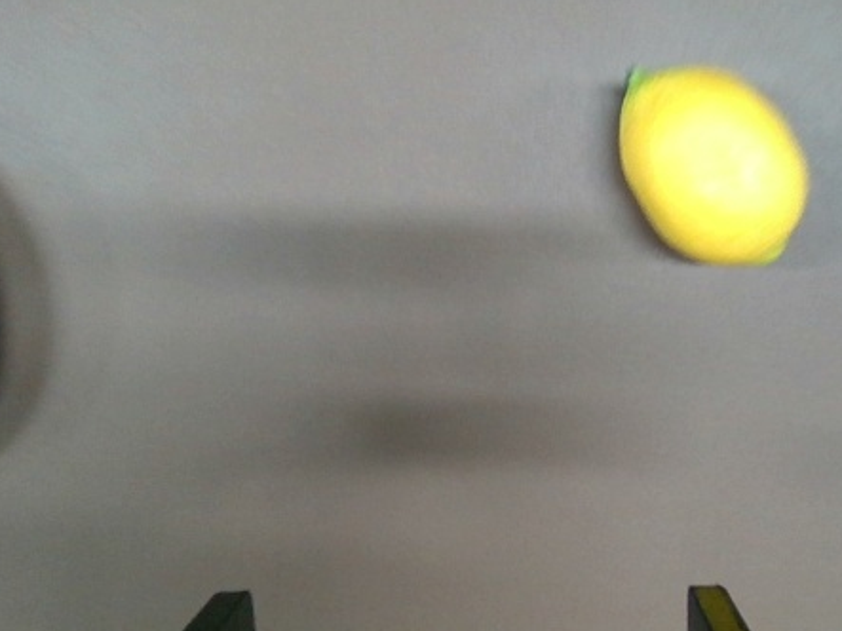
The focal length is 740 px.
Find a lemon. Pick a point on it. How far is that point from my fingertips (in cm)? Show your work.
Where the fingertips would meet: at (473, 597), depth ≈ 16.4 cm
Lemon: at (713, 156), depth ≈ 25.9 cm
Ahead = object depth − fingertip depth = 25.9 − 16.4 = 9.5 cm
Right of the fingertips ≈ 7.9 cm
Down from the fingertips ≈ -12.1 cm
Straight-line distance = √(ahead² + right² + down²) = √(9.5² + 7.9² + (-12.1)²) = 17.3 cm
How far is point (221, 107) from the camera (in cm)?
32.9
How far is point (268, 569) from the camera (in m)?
0.369
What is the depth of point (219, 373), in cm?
35.2
